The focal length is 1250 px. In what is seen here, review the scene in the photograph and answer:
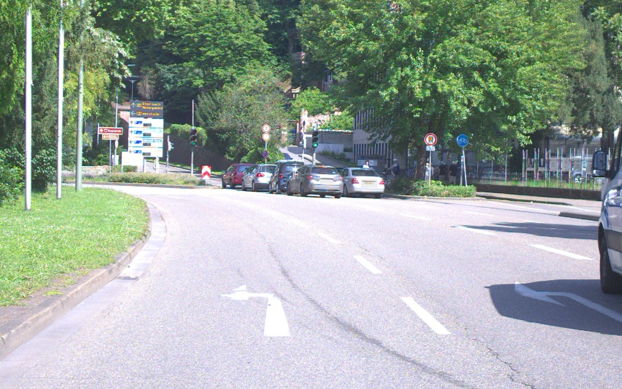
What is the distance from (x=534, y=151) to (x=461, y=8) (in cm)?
1717

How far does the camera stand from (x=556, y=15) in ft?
206

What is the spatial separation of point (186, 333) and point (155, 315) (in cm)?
127

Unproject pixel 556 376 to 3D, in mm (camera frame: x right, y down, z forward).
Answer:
(1742, 1276, 8850)

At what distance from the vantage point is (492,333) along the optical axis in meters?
11.0

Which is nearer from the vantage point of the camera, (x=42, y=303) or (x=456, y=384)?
(x=456, y=384)

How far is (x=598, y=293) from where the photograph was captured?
14528 mm

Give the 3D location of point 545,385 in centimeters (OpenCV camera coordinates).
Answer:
(162, 130, 862)

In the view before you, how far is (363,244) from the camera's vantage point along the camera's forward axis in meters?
22.5

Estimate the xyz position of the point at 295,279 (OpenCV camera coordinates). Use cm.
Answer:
(-20, 109, 1620)

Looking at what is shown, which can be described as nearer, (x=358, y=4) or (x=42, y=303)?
(x=42, y=303)

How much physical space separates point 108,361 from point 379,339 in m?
2.49

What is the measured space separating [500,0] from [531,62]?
549 cm

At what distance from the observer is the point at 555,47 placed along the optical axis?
202 feet

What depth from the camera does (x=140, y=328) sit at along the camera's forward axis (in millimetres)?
11361

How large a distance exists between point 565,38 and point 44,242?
46944 mm

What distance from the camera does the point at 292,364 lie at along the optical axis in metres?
9.44

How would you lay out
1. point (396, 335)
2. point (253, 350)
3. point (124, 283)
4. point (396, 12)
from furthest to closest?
point (396, 12), point (124, 283), point (396, 335), point (253, 350)

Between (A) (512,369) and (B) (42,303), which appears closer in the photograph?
(A) (512,369)

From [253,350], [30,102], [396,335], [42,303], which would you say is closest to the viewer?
[253,350]

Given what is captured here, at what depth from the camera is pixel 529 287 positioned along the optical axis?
15109mm

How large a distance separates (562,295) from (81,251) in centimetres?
679

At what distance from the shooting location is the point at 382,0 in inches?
2473
